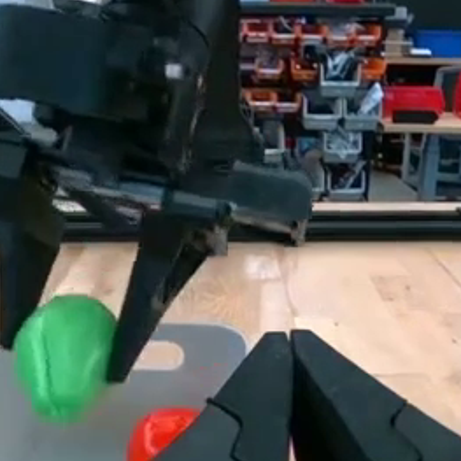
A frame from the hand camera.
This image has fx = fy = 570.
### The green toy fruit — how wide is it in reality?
Somewhere near 0.04 m.

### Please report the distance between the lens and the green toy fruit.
The green toy fruit sits about 0.23 m away.

